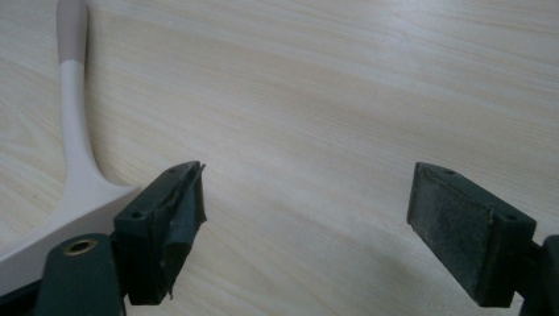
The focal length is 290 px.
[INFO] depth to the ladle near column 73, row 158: 16 centimeters.
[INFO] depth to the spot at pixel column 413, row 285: 12 centimeters.
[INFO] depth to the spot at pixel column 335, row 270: 12 centimeters.
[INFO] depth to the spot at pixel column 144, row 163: 17 centimeters.
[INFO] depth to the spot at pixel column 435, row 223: 9 centimeters.
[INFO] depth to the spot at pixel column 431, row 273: 12 centimeters.
